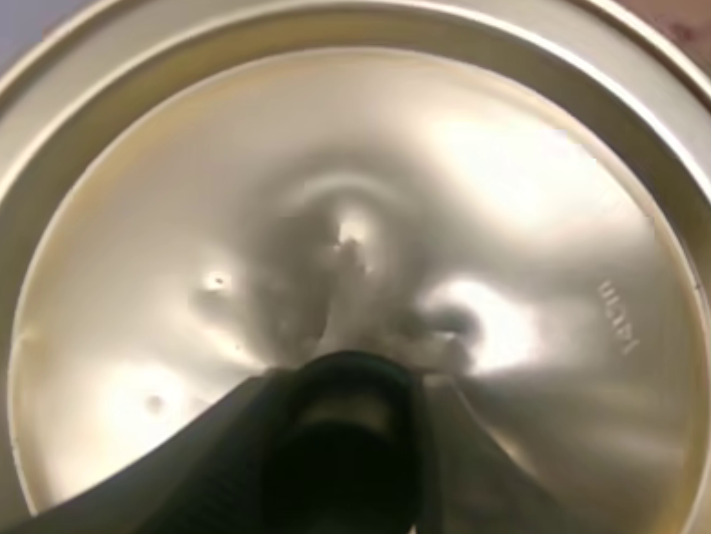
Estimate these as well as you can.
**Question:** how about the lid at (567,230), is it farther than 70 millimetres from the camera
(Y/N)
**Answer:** Y

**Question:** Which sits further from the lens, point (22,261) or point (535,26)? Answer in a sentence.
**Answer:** It would be point (22,261).

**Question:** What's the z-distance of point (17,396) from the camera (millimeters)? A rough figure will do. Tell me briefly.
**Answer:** Estimated at 172 millimetres.

